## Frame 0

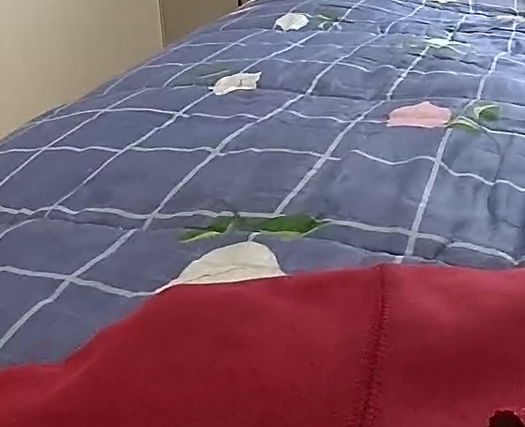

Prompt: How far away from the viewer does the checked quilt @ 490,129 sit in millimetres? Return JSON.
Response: {"result_mm": 369}

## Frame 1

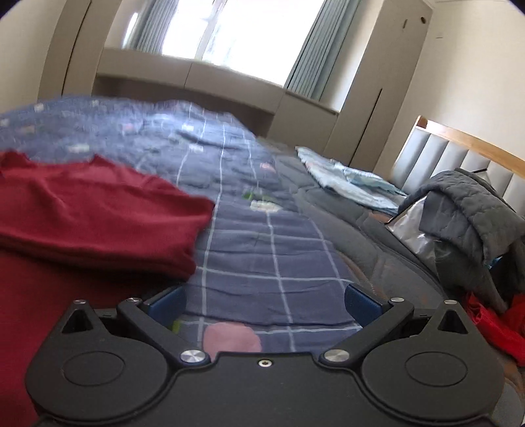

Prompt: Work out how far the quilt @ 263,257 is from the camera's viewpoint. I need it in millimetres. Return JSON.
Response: {"result_mm": 238}

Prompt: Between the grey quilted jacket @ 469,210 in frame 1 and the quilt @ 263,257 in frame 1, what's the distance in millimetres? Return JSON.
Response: {"result_mm": 446}

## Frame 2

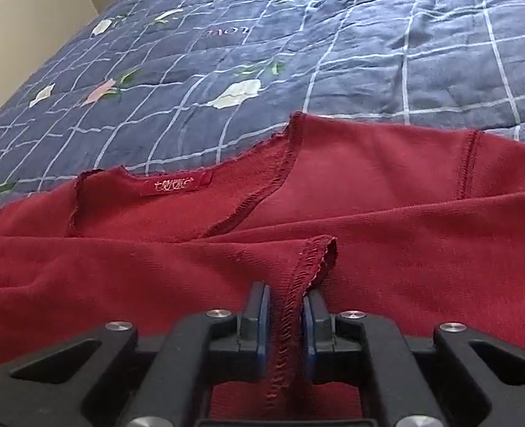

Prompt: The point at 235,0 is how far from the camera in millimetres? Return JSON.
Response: {"result_mm": 599}

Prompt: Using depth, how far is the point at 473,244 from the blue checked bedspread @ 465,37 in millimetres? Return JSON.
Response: {"result_mm": 206}

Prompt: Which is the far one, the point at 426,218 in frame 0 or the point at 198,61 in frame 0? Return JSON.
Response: {"result": "point at 198,61 in frame 0"}

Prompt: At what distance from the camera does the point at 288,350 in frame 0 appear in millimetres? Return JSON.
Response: {"result_mm": 185}

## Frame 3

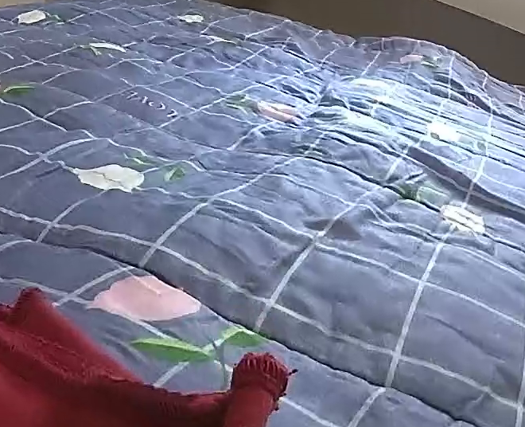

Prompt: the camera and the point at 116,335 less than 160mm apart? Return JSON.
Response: {"result": false}

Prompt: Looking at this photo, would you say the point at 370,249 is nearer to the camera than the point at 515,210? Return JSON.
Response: {"result": true}

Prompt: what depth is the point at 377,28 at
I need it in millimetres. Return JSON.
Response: {"result_mm": 1681}

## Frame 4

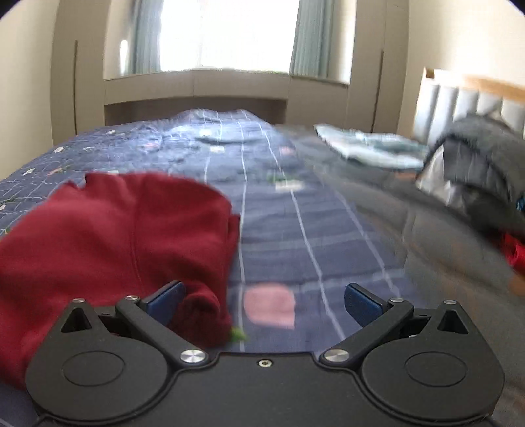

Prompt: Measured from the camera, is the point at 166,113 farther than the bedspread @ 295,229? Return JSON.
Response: {"result": true}

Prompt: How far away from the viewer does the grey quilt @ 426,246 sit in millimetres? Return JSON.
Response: {"result_mm": 322}

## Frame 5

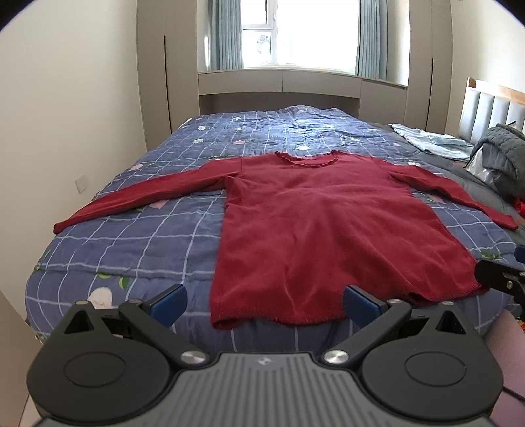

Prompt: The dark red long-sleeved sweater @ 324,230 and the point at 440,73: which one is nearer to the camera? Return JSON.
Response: {"result": "dark red long-sleeved sweater @ 324,230"}

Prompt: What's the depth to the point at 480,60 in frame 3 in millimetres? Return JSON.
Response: {"result_mm": 1563}

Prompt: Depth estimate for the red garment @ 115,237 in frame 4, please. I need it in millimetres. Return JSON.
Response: {"result_mm": 170}

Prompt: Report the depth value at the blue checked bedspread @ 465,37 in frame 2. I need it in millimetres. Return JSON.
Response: {"result_mm": 300}

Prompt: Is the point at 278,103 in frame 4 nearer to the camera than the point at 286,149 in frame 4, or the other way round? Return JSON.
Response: {"result": "point at 286,149 in frame 4"}

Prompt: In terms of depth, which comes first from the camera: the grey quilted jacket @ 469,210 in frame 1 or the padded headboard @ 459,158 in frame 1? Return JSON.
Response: {"result": "grey quilted jacket"}

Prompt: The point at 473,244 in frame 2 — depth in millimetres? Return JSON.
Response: {"result_mm": 167}

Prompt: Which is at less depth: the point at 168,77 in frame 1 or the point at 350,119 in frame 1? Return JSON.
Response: {"result": "point at 168,77 in frame 1"}

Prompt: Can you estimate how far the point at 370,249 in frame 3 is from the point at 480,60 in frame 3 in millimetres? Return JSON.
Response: {"result_mm": 1405}

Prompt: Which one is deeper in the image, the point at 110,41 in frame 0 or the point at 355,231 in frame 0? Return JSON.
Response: {"result": "point at 110,41 in frame 0"}

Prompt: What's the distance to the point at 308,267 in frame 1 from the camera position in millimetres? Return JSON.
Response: {"result_mm": 244}

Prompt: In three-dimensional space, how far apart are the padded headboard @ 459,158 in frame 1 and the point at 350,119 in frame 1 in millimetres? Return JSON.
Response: {"result_mm": 945}

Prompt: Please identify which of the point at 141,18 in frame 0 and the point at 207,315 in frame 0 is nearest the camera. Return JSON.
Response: {"result": "point at 207,315 in frame 0"}

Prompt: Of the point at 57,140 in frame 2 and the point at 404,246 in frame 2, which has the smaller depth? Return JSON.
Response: {"result": "point at 404,246 in frame 2"}

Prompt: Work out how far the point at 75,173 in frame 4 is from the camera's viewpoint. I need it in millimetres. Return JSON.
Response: {"result_mm": 429}

